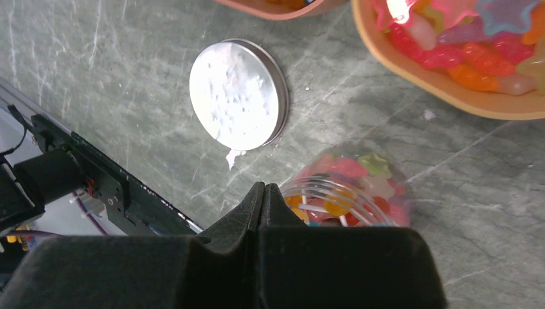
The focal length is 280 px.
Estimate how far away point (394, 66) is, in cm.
11.7
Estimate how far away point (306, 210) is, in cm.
15.6
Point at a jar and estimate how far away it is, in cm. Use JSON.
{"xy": [345, 191], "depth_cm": 14.7}
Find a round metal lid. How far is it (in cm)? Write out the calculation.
Pixel: (237, 84)
Opposite edges: (218, 43), (259, 146)
Size in the image = √((259 - 218)² + (146 - 43)²) = 111 px
True size ≈ 7.9 cm
Distance = focal length × true size / size in the image = 280 × 7.9 / 111 = 19.9 cm
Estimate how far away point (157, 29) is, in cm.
23.2
